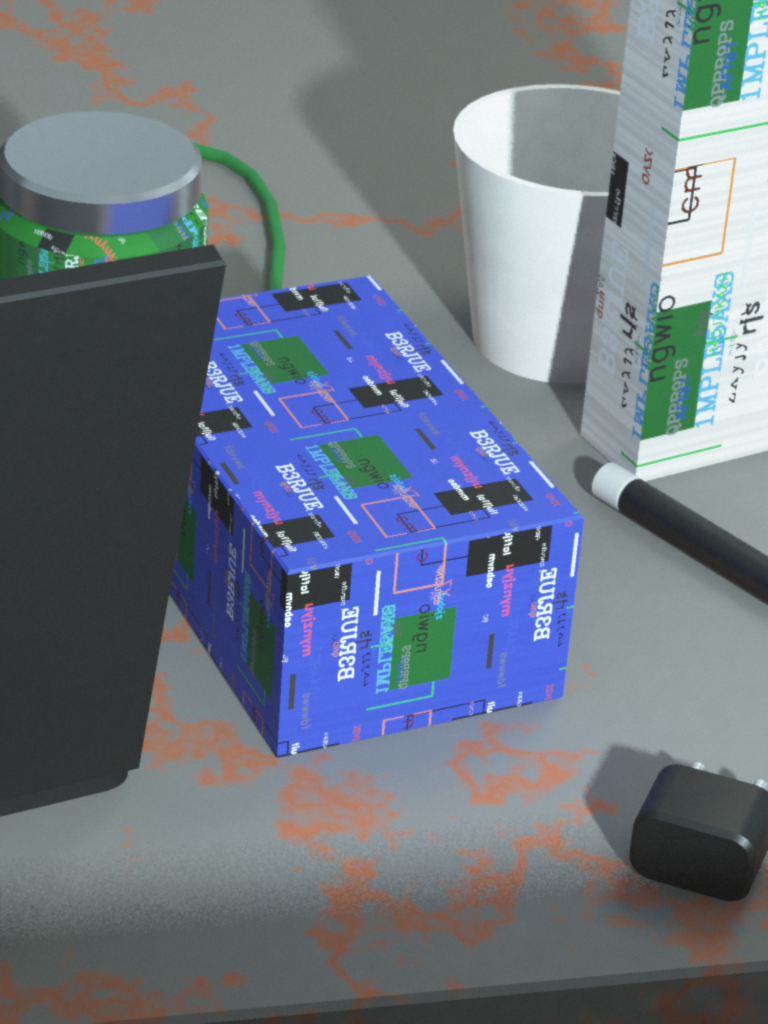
closer to camera (the box @ [365, 528] vs the point at [580, 303]) ... The box @ [365, 528]
greater camera distance (the cup @ [535, 225], the plug @ [701, 832]) ... The cup
the point at [307, 273] distance from viewpoint ... 45.9 inches
Euclidean the plug @ [701, 832]–the box @ [365, 528] ... 5.2 inches
